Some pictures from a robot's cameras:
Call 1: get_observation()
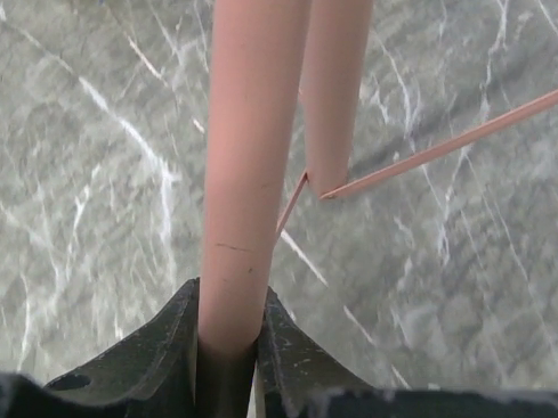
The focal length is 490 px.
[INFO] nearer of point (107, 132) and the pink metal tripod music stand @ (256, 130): the pink metal tripod music stand @ (256, 130)
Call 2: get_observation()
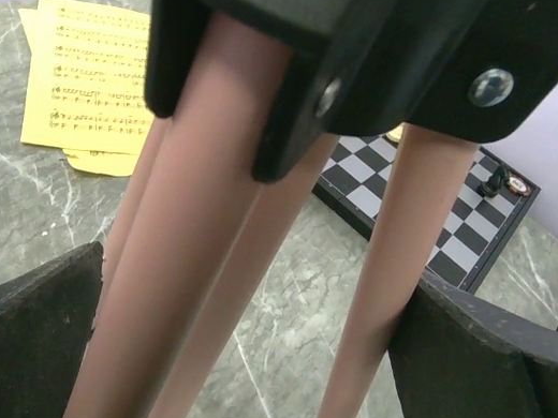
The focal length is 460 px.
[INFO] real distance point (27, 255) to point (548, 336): 35 cm
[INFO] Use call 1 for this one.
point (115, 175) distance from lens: 30 cm
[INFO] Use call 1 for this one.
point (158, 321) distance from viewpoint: 11 cm
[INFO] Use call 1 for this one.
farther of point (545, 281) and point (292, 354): point (545, 281)
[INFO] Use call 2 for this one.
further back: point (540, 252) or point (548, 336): point (540, 252)
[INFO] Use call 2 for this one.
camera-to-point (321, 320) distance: 40 cm
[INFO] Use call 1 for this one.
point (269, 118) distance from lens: 8 cm
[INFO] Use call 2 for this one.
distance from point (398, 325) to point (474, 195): 50 cm
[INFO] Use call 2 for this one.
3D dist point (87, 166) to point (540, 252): 54 cm
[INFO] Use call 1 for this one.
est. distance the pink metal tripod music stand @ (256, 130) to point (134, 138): 24 cm
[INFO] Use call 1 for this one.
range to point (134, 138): 31 cm
